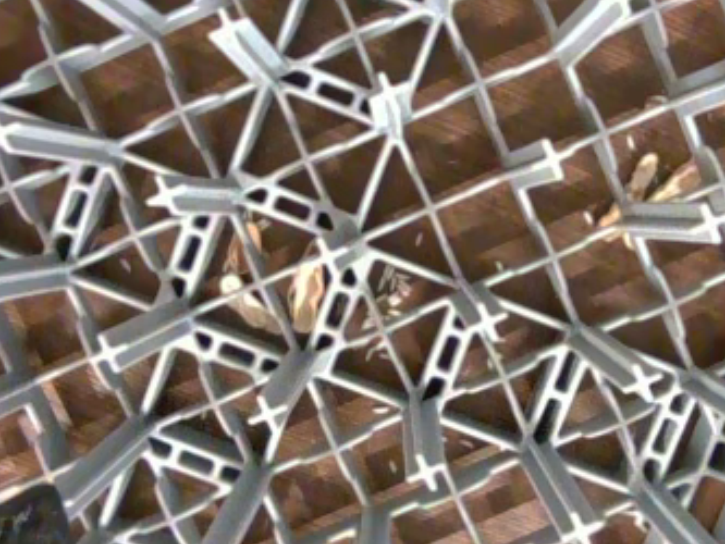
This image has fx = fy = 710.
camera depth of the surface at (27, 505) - 0.09 metres
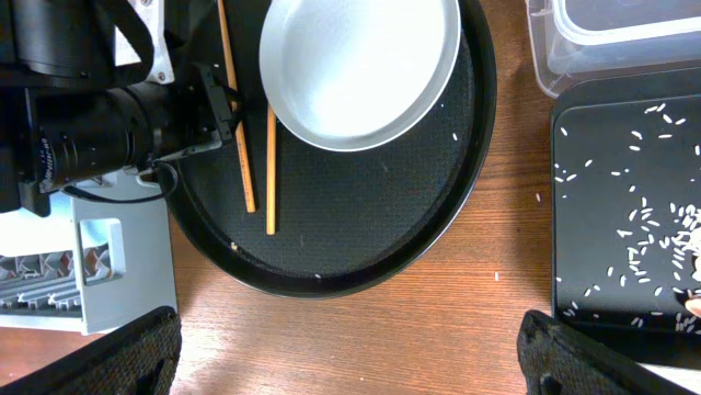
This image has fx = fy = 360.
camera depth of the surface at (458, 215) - 0.30 metres
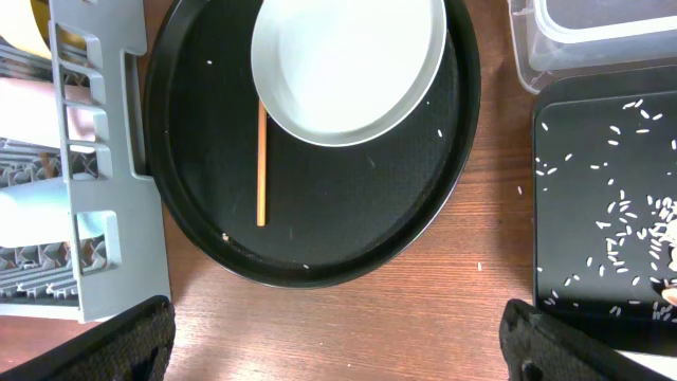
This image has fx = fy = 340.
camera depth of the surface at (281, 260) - 0.36 metres
